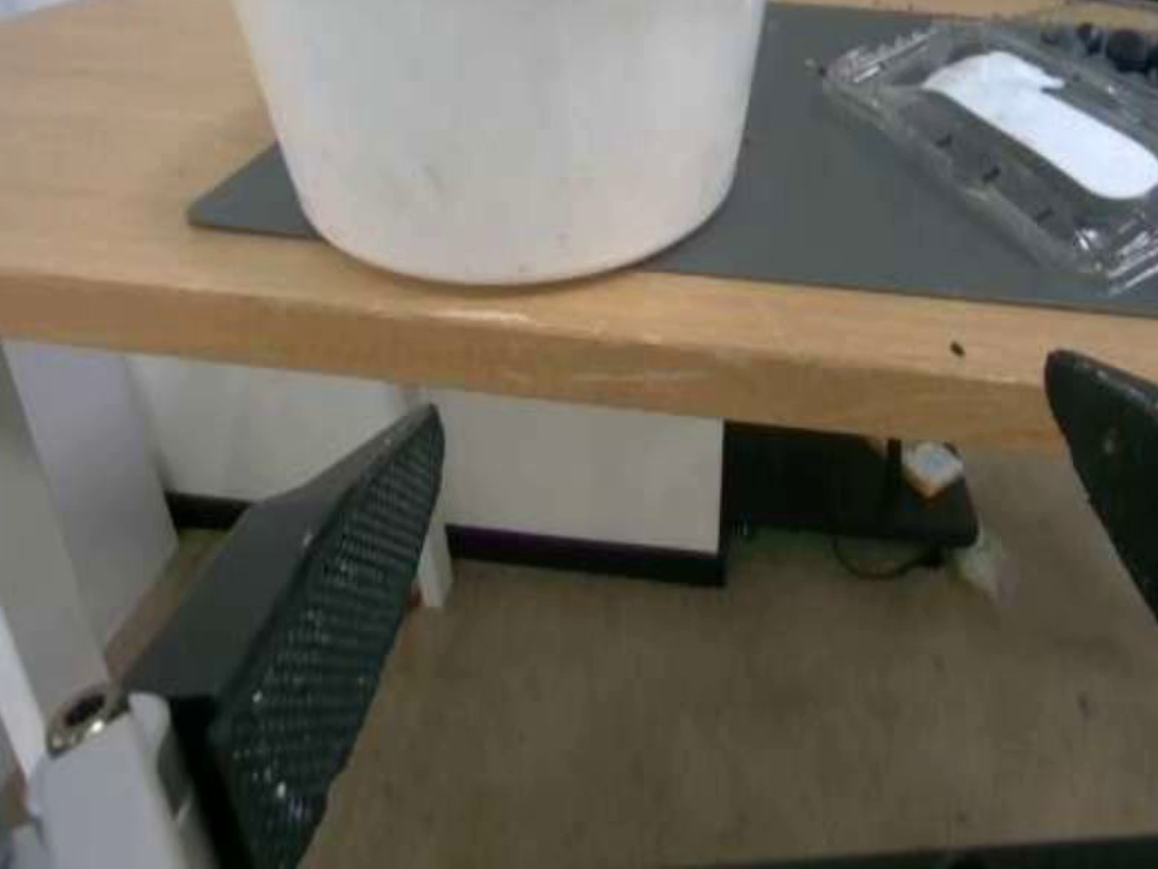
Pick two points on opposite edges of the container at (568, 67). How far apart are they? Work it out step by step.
Physical size ≈ 16.8 cm
Opposite edges: (255, 67), (751, 67)
Size in the image = 751 - 255 = 496 px
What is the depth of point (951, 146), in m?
0.335
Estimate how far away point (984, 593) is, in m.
1.188
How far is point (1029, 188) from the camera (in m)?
0.299
